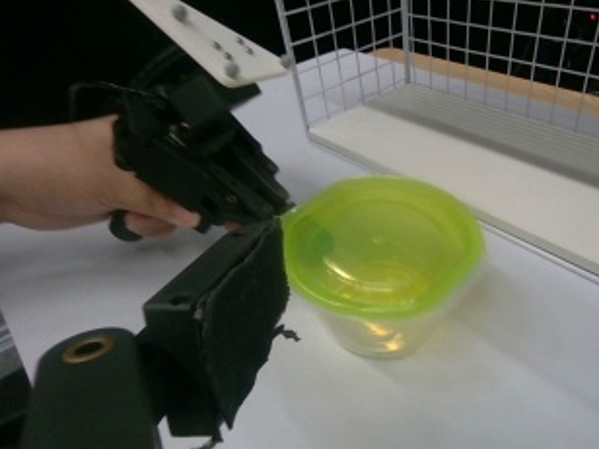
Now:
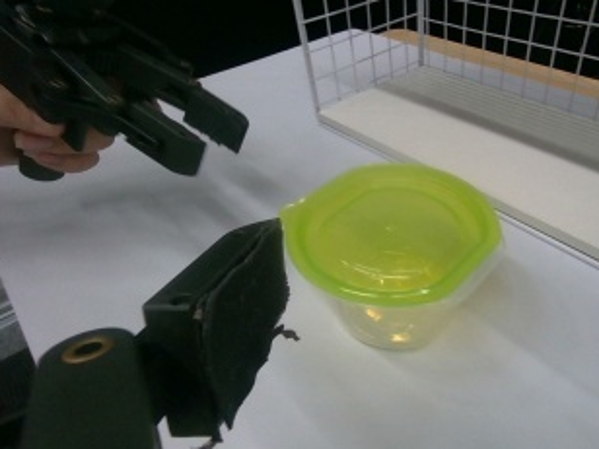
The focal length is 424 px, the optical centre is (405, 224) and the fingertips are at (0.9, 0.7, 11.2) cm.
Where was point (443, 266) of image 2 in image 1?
[430, 277]
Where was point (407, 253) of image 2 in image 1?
[394, 264]
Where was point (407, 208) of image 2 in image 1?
[393, 221]
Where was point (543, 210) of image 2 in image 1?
[527, 220]
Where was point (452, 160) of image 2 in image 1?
[438, 173]
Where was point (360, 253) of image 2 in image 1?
[348, 265]
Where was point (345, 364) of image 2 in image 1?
[333, 373]
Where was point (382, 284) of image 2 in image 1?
[369, 295]
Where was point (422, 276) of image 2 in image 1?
[409, 287]
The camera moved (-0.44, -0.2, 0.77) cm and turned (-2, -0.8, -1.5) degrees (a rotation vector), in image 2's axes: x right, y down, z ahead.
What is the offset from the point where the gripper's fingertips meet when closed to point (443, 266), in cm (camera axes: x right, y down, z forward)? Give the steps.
Same point in image 1: (430, 277)
Lens distortion: small
Corrected for the turn = (430, 277) rotated by (2, 0.8, 1.5) degrees = (435, 263)
Disparity in x = 435 - 443 = -8 px, too small to triangulate
Depth by eye ≈ 19.5 cm
Right of the camera = (x - centre x) * depth / focal length = (443 - 405) * 19.5 / 424 = 1.7 cm
Down from the camera = (y - centre y) * depth / focal length = (266 - 224) * 19.5 / 424 = 1.9 cm
From the fingertips = (right, down, depth) - fingertips = (1.7, 1.9, 19.5) - (0.9, 0.7, 11.2) = (0.8, 1.2, 8.3) cm
Between the fingers? no
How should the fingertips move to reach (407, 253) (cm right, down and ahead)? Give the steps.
Same point in image 1: (394, 264)
Lens distortion: small
Corrected for the turn = (394, 264) rotated by (2, 0.8, 1.5) degrees = (399, 249)
Disparity in x = 399 - 407 = -8 px, too small to triangulate
Depth by eye ≈ 20.5 cm
Right of the camera = (x - centre x) * depth / focal length = (407 - 405) * 20.5 / 424 = 0.1 cm
Down from the camera = (y - centre y) * depth / focal length = (253 - 224) * 20.5 / 424 = 1.4 cm
From the fingertips = (right, down, depth) - fingertips = (0.1, 1.4, 20.5) - (0.9, 0.7, 11.2) = (-0.8, 0.7, 9.3) cm
Between the fingers? no
